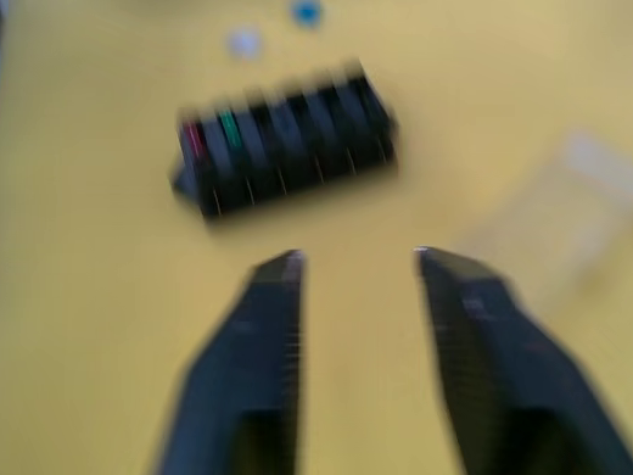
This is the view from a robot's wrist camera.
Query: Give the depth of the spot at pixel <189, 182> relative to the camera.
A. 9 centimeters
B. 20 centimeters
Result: B
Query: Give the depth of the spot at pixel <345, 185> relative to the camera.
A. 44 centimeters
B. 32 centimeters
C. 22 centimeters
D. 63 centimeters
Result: C
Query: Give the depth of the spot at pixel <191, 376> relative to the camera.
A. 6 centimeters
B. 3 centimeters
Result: A
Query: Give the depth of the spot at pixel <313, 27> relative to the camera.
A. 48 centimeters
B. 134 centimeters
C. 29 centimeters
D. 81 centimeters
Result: C
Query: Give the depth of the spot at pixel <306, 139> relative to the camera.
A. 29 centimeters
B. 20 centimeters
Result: B
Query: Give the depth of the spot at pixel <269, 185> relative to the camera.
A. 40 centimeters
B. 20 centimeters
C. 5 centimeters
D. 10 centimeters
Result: B
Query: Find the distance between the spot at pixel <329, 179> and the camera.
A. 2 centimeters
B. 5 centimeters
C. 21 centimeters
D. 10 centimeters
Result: C
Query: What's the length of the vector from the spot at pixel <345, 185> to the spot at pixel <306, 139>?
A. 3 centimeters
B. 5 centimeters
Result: A
